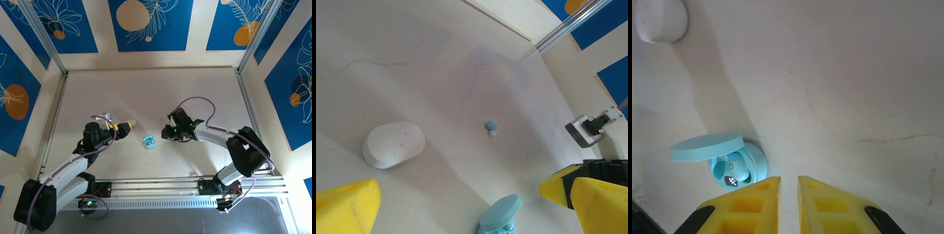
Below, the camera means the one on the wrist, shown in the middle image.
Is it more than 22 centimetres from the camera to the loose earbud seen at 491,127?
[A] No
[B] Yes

B

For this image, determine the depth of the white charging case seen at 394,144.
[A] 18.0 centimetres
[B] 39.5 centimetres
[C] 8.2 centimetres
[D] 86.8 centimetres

A

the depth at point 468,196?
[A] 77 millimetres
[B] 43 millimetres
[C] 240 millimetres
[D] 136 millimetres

C

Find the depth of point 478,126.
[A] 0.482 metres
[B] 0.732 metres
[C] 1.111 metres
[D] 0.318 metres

D

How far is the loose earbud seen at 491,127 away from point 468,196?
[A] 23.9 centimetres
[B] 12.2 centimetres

B

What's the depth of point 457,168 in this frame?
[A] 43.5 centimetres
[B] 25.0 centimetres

B

